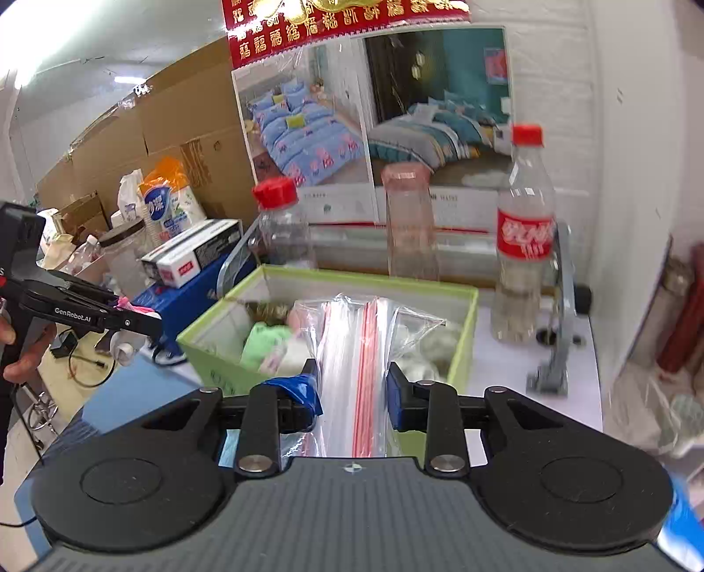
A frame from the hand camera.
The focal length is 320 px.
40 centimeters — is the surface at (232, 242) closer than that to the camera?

No

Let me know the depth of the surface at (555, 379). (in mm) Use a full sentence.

From the viewpoint of this photo, the surface at (555, 379) is 269 millimeters away.

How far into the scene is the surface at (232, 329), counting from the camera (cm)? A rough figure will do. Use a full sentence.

From where the picture was taken, the surface at (232, 329) is about 39 centimeters away.

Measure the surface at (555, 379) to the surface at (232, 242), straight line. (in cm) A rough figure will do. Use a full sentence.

Measured in 3D, the distance from the surface at (555, 379) to the surface at (232, 242) is 50 centimeters.

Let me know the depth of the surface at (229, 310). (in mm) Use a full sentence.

The camera sees the surface at (229, 310) at a depth of 382 millimeters.

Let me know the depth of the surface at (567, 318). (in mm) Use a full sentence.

Along the camera's viewing axis, the surface at (567, 318) is 245 millimeters out.

